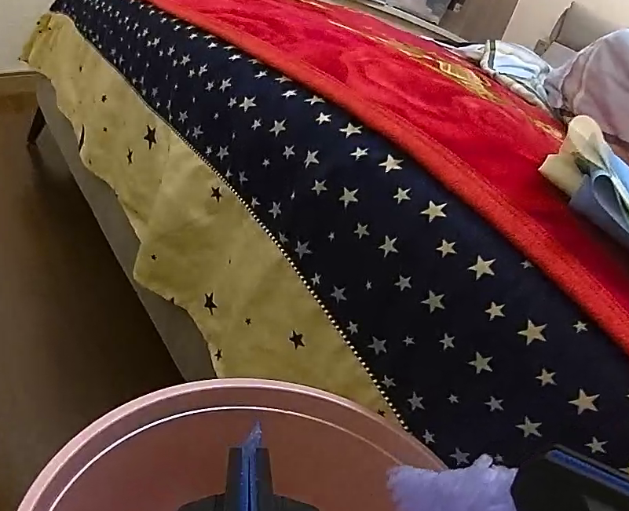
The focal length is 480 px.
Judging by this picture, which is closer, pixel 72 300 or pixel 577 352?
pixel 577 352

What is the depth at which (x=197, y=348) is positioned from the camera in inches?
16.83

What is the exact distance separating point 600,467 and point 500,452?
0.121 meters

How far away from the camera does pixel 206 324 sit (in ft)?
1.332

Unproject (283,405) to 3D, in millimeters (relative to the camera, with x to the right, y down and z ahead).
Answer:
(-16, 81, 252)

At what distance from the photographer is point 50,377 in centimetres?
59.9

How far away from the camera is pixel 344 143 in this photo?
28.7 centimetres

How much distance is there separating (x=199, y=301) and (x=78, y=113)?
0.417 meters

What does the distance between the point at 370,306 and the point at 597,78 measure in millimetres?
714

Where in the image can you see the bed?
(408, 268)

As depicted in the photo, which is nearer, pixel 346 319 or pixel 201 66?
pixel 346 319

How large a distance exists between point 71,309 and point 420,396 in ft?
2.111

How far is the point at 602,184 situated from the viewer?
212 mm

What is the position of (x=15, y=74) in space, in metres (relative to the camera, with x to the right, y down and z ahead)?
(-0.865, -0.596, 1.192)

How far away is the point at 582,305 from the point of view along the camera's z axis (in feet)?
0.649

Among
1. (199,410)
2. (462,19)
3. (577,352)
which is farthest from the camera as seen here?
(462,19)

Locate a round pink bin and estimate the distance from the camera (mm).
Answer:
[60,502], 161 mm

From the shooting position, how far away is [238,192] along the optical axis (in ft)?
1.151

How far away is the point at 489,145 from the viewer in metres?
0.292
